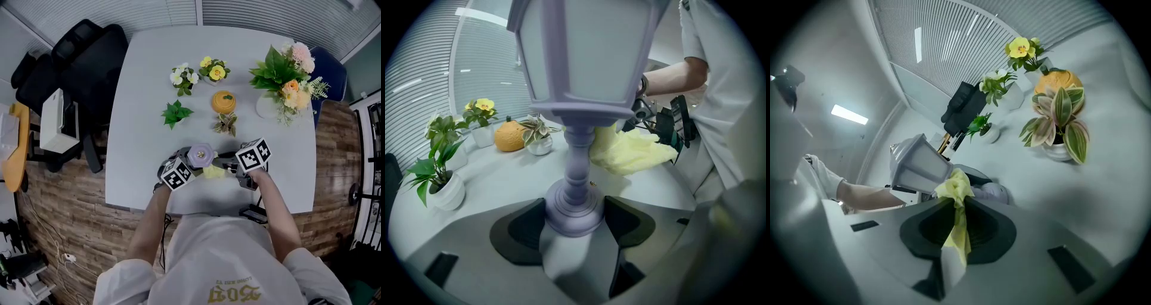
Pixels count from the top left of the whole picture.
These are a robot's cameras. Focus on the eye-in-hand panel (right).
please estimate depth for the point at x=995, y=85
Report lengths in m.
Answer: 0.216 meters.
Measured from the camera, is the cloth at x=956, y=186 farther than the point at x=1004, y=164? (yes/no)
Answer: No.
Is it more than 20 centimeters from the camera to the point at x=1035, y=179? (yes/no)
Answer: No.
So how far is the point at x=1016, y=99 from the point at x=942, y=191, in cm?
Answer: 31.7 centimeters.
